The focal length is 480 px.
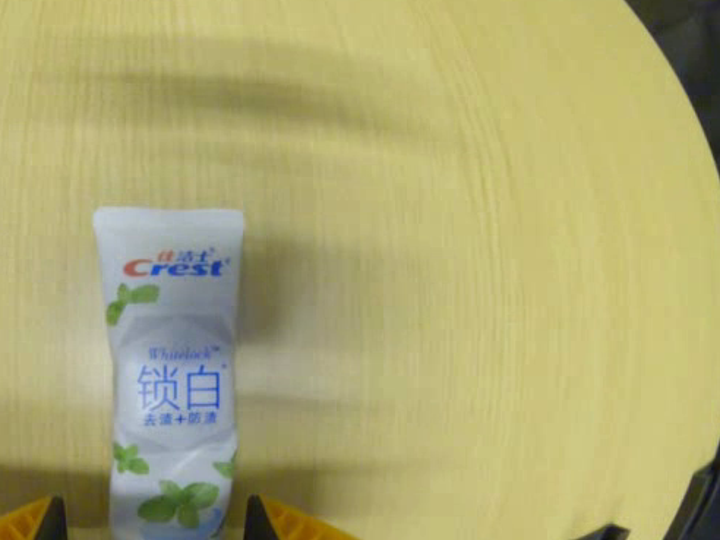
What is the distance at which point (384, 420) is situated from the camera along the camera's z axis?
148mm

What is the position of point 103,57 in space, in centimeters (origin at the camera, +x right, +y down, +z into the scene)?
(-7.8, -8.9, 13.8)

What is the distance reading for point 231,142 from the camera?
0.481ft

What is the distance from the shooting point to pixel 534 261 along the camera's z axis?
18.2 centimetres

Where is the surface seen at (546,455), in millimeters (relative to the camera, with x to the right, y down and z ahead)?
(84, 75, 173)

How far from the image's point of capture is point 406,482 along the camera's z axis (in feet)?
0.485

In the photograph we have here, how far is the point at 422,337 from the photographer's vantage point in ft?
0.515

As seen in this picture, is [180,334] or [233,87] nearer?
[180,334]

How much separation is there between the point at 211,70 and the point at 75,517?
17.3cm

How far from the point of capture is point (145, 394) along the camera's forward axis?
101 mm

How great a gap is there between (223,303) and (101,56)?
112mm

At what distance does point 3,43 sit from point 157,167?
0.292 feet

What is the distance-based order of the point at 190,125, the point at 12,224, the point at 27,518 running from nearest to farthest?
1. the point at 27,518
2. the point at 12,224
3. the point at 190,125

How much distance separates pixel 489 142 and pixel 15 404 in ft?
0.654

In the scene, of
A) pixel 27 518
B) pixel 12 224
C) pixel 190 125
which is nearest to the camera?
pixel 27 518

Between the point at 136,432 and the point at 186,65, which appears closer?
the point at 136,432

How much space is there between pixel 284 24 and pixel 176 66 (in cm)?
5.0

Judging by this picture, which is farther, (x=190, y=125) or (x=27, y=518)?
(x=190, y=125)

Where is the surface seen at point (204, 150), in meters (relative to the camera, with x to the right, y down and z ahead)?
(-0.046, -0.044, 0.143)

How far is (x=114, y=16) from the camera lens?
144mm

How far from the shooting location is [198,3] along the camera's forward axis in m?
0.157

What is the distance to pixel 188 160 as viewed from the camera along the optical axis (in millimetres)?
140

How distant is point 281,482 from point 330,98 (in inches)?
5.66
